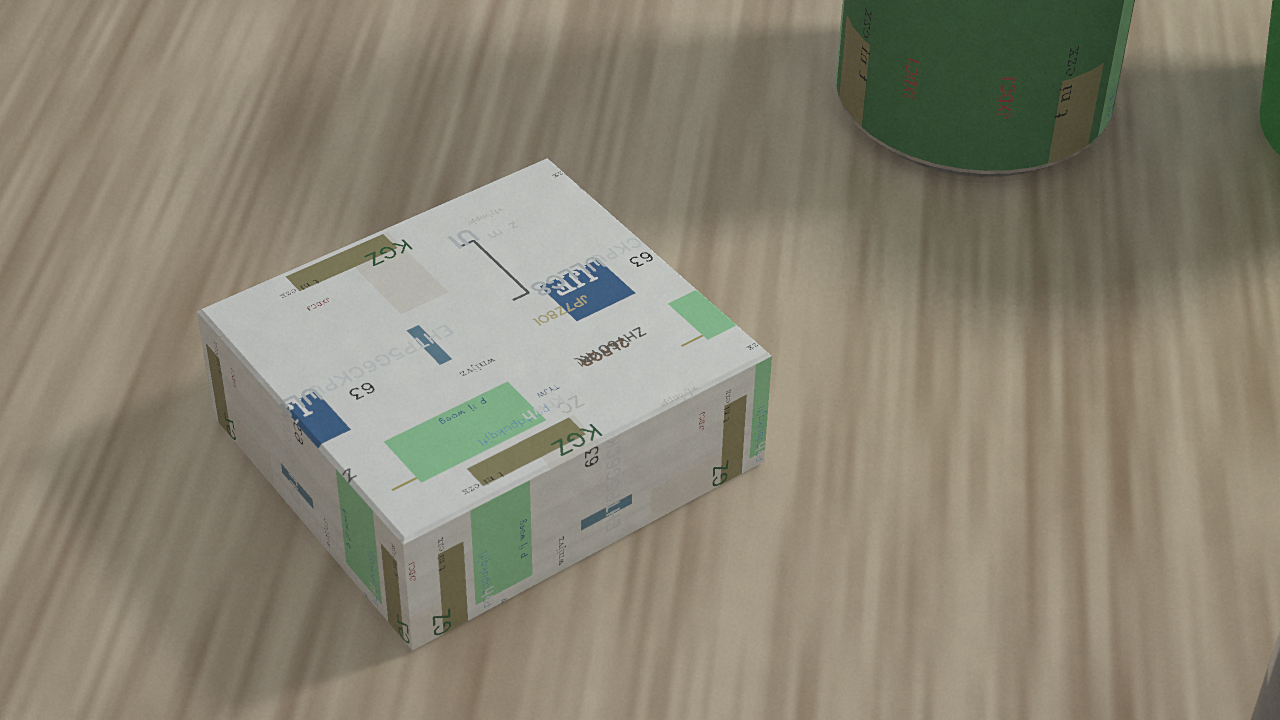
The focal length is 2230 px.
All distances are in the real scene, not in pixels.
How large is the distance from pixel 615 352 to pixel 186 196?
5.18 inches

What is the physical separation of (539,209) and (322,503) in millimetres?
79

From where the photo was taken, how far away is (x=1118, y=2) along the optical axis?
0.489m

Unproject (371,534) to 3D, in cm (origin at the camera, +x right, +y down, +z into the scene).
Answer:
(-4.8, 3.1, 40.0)

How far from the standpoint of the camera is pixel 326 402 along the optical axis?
0.413 m

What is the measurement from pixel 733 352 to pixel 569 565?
5.1cm

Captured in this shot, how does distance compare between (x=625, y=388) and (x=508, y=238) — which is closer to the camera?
(x=625, y=388)

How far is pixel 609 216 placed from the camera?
453mm

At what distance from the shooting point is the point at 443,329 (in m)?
0.428

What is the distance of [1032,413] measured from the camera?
17.99 inches

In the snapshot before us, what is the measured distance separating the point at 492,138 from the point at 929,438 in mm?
135

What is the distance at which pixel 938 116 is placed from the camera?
1.640ft

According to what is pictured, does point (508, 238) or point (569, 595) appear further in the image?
point (508, 238)

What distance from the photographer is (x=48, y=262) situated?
1.598 ft

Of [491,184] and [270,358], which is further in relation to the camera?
[491,184]

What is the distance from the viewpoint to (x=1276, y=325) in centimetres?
47.8

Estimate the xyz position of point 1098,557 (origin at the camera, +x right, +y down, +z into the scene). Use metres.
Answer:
(0.088, 0.038, 0.428)
